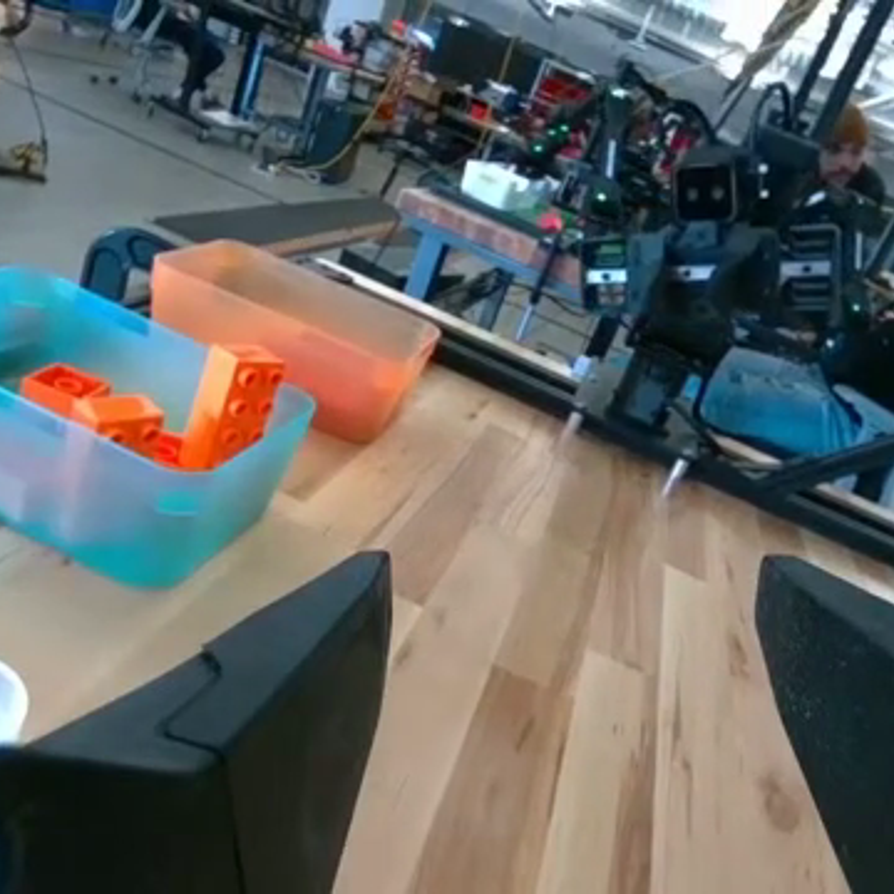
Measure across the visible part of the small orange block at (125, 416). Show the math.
Physical size ≈ 3.2 cm
Edges: (88, 398), (159, 433)
Size in the image = √((159 − 88)² + (433 − 398)²) = 79 px
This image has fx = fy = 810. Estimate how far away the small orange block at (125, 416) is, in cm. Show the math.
Distance = focal length × physical size ÷ size in the image = 810 × 3.2 ÷ 79 = 32.8 cm
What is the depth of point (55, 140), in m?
4.48
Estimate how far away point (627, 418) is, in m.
0.77
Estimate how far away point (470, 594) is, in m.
0.45
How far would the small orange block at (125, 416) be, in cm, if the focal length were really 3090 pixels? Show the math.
Distance = focal length × physical size ÷ size in the image = 3090 × 3.2 ÷ 79 = 125.2 cm
